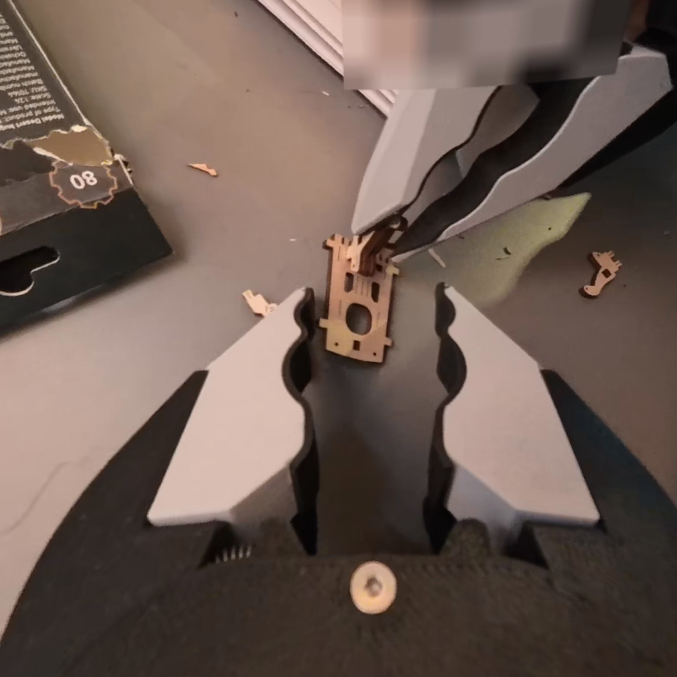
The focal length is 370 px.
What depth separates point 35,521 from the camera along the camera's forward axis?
0.425 ft

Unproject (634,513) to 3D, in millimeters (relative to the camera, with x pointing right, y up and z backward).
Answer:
(49, -29, -57)

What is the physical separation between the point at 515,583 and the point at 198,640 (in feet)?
0.131

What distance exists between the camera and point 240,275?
158 millimetres

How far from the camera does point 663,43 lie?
0.096 meters

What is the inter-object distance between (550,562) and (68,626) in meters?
0.067

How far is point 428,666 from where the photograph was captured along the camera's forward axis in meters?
0.043

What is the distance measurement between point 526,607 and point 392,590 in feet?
0.056

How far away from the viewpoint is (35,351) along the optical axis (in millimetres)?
142

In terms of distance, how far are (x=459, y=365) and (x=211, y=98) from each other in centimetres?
17.2

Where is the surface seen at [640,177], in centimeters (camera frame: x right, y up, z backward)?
(18.4, 9.8, -20.4)

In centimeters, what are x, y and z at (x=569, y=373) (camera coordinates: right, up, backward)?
(11.1, -1.6, -16.6)

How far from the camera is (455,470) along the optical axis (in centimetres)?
6.7

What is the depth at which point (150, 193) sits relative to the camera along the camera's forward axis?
162 mm

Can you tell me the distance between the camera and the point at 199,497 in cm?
6.8

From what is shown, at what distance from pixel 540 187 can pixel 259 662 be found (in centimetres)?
14.3

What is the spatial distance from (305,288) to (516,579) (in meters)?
0.101

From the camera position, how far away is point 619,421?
16.3cm
